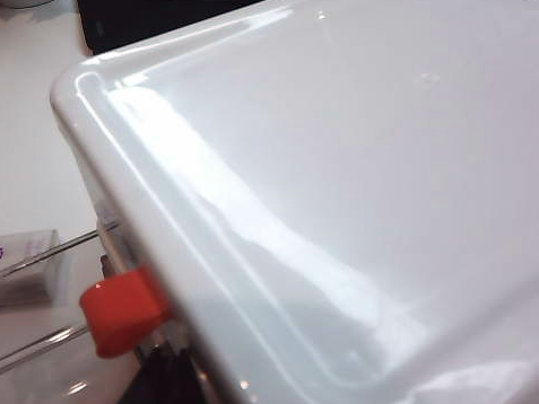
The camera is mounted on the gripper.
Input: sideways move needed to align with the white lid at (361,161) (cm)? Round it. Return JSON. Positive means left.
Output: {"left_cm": -4}
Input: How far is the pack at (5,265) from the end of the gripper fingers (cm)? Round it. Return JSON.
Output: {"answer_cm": 33}
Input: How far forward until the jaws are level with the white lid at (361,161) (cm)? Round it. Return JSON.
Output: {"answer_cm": 5}
